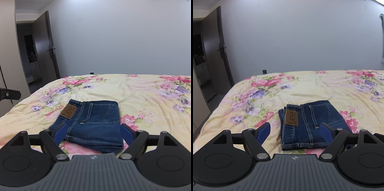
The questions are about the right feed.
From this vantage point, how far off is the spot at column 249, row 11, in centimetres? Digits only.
155

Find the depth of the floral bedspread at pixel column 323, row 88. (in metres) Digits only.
0.68

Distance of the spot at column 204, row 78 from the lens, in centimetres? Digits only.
330

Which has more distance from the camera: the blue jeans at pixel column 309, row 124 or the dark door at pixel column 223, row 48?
dark door

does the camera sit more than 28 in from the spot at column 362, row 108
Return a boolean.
False

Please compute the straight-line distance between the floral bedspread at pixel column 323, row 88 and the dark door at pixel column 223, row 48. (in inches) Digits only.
78

